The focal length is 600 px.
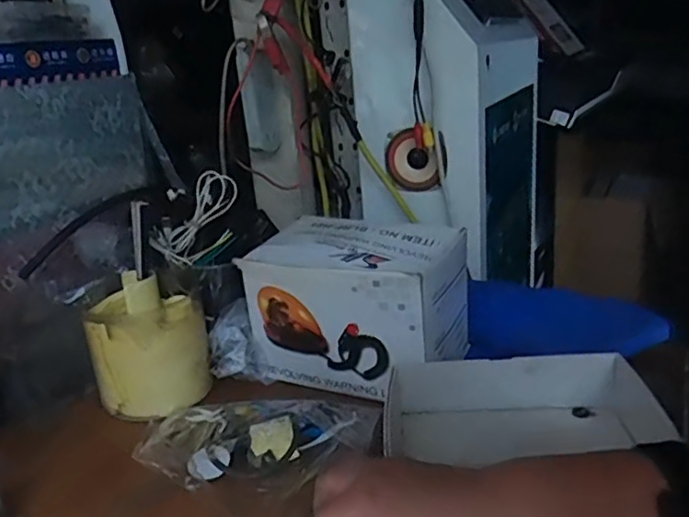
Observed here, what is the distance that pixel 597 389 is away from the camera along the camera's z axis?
556mm

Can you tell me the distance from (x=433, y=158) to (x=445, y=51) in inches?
4.73

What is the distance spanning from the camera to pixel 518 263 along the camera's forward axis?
1.063m

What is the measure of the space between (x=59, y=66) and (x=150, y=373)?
43.9 cm

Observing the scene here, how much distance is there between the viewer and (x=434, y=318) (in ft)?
1.893

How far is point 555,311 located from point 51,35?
2.294 feet

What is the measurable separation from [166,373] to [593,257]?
130.2 centimetres

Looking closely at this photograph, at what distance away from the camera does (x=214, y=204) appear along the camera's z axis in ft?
2.213

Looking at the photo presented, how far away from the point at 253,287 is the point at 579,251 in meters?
1.195

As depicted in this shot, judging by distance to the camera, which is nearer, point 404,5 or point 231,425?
point 231,425

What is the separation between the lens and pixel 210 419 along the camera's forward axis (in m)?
0.569

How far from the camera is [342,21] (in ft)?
2.530

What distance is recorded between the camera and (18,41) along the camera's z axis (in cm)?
72.3

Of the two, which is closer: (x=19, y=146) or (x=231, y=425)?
(x=231, y=425)

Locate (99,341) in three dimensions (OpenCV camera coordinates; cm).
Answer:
(-24.4, 8.3, 58.7)

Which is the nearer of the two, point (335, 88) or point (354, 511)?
point (354, 511)

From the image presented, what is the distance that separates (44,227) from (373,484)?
573mm

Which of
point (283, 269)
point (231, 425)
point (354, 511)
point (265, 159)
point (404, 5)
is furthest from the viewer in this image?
point (265, 159)

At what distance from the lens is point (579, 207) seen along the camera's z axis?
154.9cm

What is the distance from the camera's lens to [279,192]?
2.690ft

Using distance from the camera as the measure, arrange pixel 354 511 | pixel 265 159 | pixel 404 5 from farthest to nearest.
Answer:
pixel 265 159 → pixel 404 5 → pixel 354 511

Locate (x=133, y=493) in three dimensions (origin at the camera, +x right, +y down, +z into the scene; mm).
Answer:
(-181, 202, 508)

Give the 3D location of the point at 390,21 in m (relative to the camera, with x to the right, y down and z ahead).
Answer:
(0.053, -0.277, 0.711)
